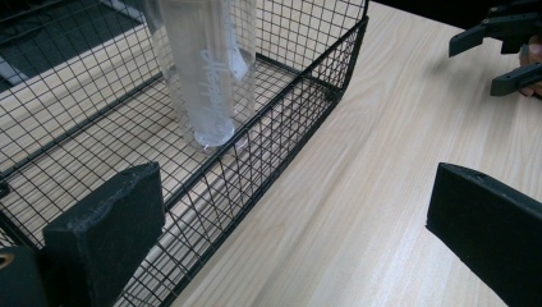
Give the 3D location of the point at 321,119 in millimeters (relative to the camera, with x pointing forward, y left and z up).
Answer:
(314, -57, 39)

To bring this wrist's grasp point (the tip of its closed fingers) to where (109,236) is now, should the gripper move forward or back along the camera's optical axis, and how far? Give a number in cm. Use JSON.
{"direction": "back", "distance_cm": 5.3}

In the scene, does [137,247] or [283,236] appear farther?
[283,236]

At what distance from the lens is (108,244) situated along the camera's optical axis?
61 millimetres

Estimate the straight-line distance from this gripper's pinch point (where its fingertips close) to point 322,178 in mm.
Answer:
165

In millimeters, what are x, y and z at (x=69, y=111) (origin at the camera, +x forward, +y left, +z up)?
(319, 234, 49)

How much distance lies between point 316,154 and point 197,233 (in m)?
0.14

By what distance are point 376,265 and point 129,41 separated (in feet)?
1.42

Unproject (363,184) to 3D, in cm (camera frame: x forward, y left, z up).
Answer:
(27.0, -9.0, -3.0)

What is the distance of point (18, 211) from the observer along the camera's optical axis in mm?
243

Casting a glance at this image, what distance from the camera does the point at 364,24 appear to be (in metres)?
0.26

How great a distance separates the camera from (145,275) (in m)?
0.21

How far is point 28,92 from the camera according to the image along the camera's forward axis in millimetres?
335

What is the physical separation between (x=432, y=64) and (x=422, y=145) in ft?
0.53

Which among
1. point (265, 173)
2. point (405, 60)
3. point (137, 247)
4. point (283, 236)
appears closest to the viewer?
point (137, 247)

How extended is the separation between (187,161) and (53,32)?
180.6cm

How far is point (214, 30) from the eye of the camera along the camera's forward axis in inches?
6.63

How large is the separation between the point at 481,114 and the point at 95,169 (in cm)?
43.5

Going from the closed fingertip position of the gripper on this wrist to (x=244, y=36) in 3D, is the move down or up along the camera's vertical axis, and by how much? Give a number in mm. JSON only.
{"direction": "up", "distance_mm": 87}

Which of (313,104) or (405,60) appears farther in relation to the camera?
(405,60)

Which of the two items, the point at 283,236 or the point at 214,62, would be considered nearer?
the point at 214,62

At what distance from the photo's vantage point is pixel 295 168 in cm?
28.0

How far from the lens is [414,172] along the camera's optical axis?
280 millimetres

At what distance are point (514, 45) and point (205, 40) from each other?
37.4cm

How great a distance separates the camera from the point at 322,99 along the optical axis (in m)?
0.34

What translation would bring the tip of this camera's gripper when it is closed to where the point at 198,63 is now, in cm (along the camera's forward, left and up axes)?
(7.2, 5.8, 6.8)

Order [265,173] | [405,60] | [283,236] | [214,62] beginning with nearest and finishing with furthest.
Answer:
[214,62], [283,236], [265,173], [405,60]
